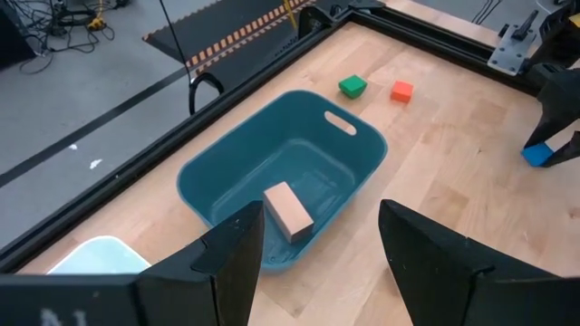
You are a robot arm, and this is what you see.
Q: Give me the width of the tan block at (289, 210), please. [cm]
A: 3.6
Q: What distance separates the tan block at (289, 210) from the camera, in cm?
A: 32.5
